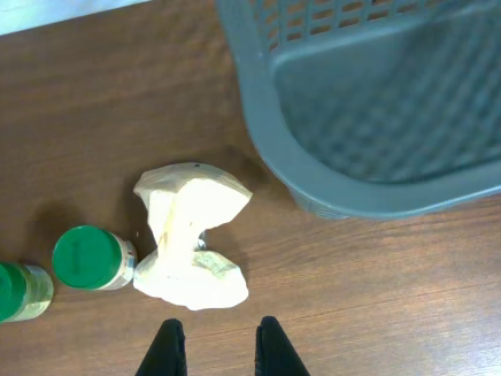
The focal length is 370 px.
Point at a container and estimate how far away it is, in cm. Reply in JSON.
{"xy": [4, 291], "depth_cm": 38.3}
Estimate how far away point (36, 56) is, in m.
0.546
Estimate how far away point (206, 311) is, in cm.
44.6
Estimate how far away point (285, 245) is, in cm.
45.6
